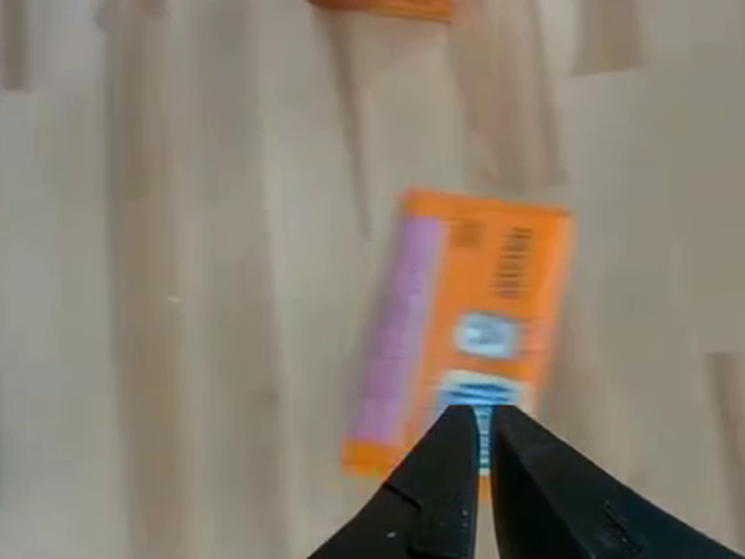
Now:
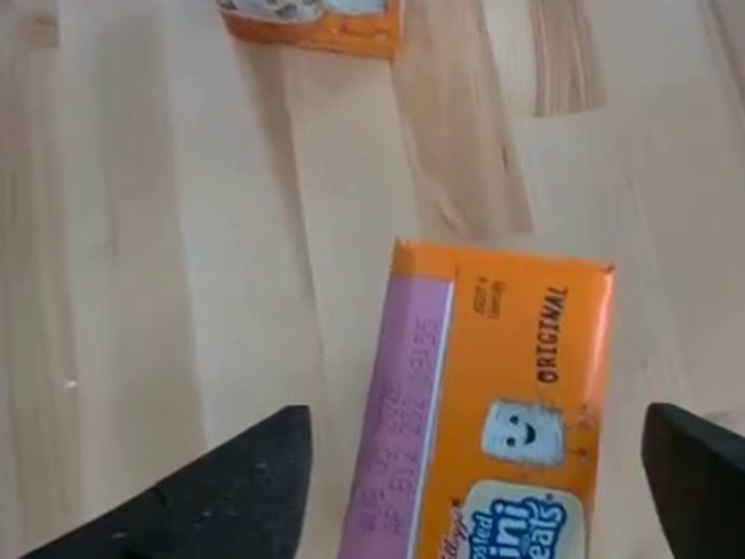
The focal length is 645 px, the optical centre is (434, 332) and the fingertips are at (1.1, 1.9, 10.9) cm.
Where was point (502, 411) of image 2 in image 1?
[472, 320]
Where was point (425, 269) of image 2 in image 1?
[424, 211]
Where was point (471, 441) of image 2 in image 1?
[448, 340]
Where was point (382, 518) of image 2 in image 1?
[382, 392]
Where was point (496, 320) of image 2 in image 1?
[473, 252]
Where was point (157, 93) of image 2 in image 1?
[248, 56]
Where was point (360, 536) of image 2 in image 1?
[367, 403]
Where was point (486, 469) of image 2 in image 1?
[457, 361]
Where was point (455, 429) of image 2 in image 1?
[436, 332]
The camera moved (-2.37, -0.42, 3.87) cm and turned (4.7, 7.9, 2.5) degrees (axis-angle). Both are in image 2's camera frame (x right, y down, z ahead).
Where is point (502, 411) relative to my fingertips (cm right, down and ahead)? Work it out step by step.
Same point in image 1: (472, 320)
Lens distortion: small
Without the rotation = (472, 320) rotated by (-4.7, -7.9, -2.5) degrees = (383, 373)
Parallax in x = 383 − 502 = -119 px
Pixels from centre = 383 − 434 = -51 px
Depth = (focal length × move right − pixels from centre × move ahead) / parallax = (645 × (-2.37) − (-51) × 3.87) / (-119) = (-1528.65 − (-197.37)) / (-119) = -1331.28 / (-119) = 11.2 cm
Right of the camera = (x − centre x) × depth / focal length = (502 − 434) × 11.2 / 645 = 1.2 cm
Down from the camera = (y − centre y) × depth / focal length = (411 − 332) × 11.2 / 645 = 1.4 cm
From the fingertips = (right, down, depth) − fingertips = (1.2, 1.4, 11.2) − (1.1, 1.9, 10.9) = (0.1, -0.5, 0.3) cm
Is that point where the fingertips would close? yes
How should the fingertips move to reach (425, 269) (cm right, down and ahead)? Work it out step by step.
Same point in image 1: (424, 211)
Lens distortion: small
Without the rotation = (424, 211) rotated by (-4.7, -7.9, -2.5) degrees = (331, 266)
Parallax in x = 331 − 425 = -94 px
Pixels from centre = 331 − 434 = -103 px
Depth = (focal length × move right − pixels from centre × move ahead) / parallax = (645 × (-2.37) − (-103) × 3.87) / (-94) = (-1528.65 − (-398.61)) / (-94) = -1130.04 / (-94) = 12.0 cm
Right of the camera = (x − centre x) × depth / focal length = (425 − 434) × 12.0 / 645 = -0.2 cm
Down from the camera = (y − centre y) × depth / focal length = (269 − 332) × 12.0 / 645 = -1.2 cm
From the fingertips = (right, down, depth) − fingertips = (-0.2, -1.2, 12.0) − (1.1, 1.9, 10.9) = (-1.3, -3.1, 1.1) cm
Is that point where the fingertips would close? no
